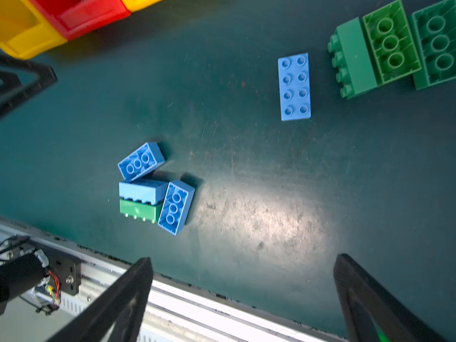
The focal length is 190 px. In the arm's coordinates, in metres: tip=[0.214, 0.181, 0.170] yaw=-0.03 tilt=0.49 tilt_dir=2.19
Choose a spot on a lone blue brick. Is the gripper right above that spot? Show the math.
Lone blue brick: pixel (294, 85)
Where the gripper would land: (271, 191)
Error right in the picture: about 0.026 m
Error up in the picture: about 0.116 m
Picture right, in the arm's axes = (cos(yaw), sin(yaw)) = (cos(-0.03), sin(-0.03)) = (1.000, -0.030)
Picture up, in the arm's axes = (-sin(yaw), cos(yaw)) = (0.030, 1.000)
Move = error right * picture right + error up * picture up = 0.026 * (1.000, -0.030) + 0.116 * (0.030, 1.000) = (0.029, 0.115) m
Goal = tip + move = (0.214, 0.181) + (0.029, 0.115) = (0.243, 0.296) m
Distance to move = sqrt(0.029^2 + 0.115^2) = 0.119 m
Lined up (within 0.02 m)? 0.119 >= 0.02, so no
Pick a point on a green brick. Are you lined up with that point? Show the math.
Green brick: pixel (136, 209)
Where the gripper would land: (271, 191)
Error right in the picture: about -0.187 m
Error up in the picture: about -0.030 m
Picture right, in the arm's axes = (cos(yaw), sin(yaw)) = (cos(-0.03), sin(-0.03)) = (1.000, -0.030)
Picture up, in the arm's axes = (-sin(yaw), cos(yaw)) = (0.030, 1.000)
Move = error right * picture right + error up * picture up = -0.187 * (1.000, -0.030) + (-0.030) * (0.030, 1.000) = (-0.188, -0.024) m
Goal = tip + move = (0.214, 0.181) + (-0.188, -0.024) = (0.026, 0.157) m
Distance to move = sqrt((-0.188)^2 + (-0.024)^2) = 0.190 m
Lined up (within 0.02 m)? 0.190 >= 0.02, so no
